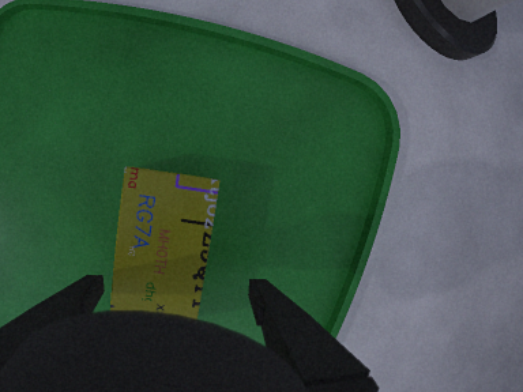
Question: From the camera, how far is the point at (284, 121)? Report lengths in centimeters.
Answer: 16.3

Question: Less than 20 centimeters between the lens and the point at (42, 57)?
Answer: Yes.

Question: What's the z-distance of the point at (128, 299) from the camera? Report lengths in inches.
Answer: 5.3

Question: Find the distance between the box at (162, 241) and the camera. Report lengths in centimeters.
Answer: 13.4

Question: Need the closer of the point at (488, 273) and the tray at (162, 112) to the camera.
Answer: tray at (162, 112)

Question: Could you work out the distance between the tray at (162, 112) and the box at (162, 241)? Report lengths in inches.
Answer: 2.6

